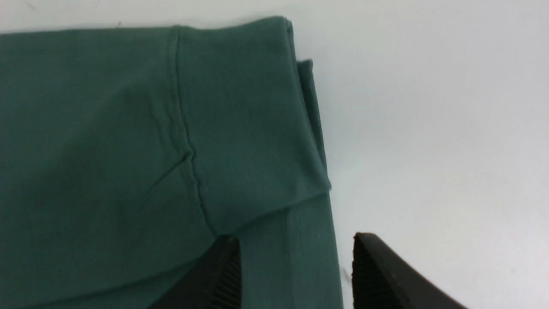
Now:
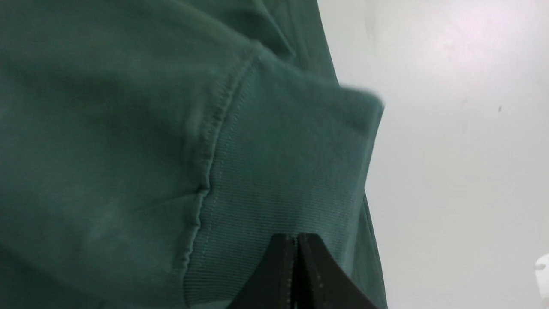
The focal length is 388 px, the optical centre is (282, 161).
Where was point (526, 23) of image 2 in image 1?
out of view
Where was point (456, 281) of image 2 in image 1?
out of view
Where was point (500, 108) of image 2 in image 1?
out of view
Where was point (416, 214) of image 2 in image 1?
out of view
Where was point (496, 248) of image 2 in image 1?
out of view
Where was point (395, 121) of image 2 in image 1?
out of view
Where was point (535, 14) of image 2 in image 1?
out of view
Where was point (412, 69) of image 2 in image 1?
out of view
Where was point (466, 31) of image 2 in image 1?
out of view
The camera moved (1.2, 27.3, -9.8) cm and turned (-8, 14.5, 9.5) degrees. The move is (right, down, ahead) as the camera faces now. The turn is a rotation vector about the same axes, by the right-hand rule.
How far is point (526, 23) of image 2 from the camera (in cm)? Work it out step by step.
Same point in image 1: out of view, so can't triangulate
Depth ~ 30.4 cm
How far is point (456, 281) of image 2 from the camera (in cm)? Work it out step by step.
Same point in image 1: out of view, so can't triangulate
Depth ~ 30.7 cm
